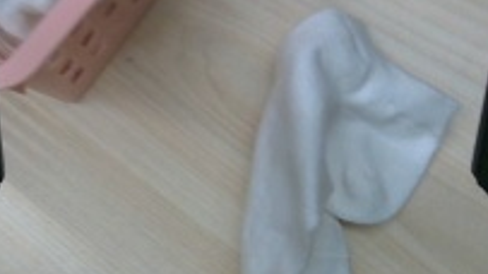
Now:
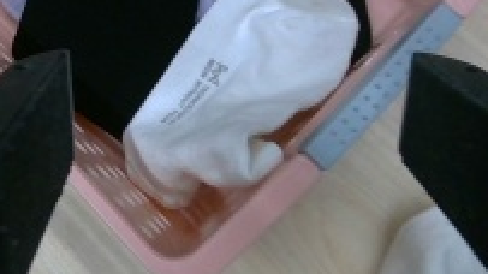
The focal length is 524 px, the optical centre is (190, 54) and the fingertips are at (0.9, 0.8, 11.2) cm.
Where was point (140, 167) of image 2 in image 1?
[0, 32]
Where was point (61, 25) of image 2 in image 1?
out of view
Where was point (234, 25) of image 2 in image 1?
out of view
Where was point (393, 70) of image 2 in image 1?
out of view
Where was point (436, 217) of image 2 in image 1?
[310, 22]
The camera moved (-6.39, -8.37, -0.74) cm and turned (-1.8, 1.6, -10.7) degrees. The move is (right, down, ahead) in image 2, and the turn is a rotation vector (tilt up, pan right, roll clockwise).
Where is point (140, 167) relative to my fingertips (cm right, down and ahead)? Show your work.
Match in image 1: (0, 32)
Lens distortion: small
Corrected for the turn = (0, 32) rotated by (1.8, -1.6, 10.7) degrees = (-8, -22)
Parallax in y = -22 - 167 = -189 px
Pixels from centre = -22 - 54 = -76 px
Depth = (focal length × move down - pixels from centre × move ahead) / parallax = (524 × (-8.37) - (-76) × (-0.74)) / (-189) = (-4385.88 - 56.24) / (-189) = -4442.12 / (-189) = 23.5 cm
Right of the camera = (x - centre x) × depth / focal length = (140 - 190) × 23.5 / 524 = -2.2 cm
Down from the camera = (y - centre y) × depth / focal length = (167 - 54) × 23.5 / 524 = 5.1 cm
Offset = (right, down, depth) - fingertips = (-2.2, 5.1, 23.5) - (0.9, 0.8, 11.2) = (-3.1, 4.3, 12.3) cm
Between the fingers? no
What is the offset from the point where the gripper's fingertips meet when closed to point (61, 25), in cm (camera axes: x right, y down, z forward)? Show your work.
Match in image 1: out of view, so can't triangulate
Depth by eye ≈ 25.4 cm
Right of the camera = (x - centre x) × depth / focal length = (61 - 190) × 25.4 / 524 = -6.3 cm
Down from the camera = (y - centre y) × depth / focal length = (25 - 54) × 25.4 / 524 = -1.4 cm
Offset = (right, down, depth) - fingertips = (-6.3, -1.4, 25.4) - (0.9, 0.8, 11.2) = (-7.2, -2.2, 14.2) cm
Between the fingers? no
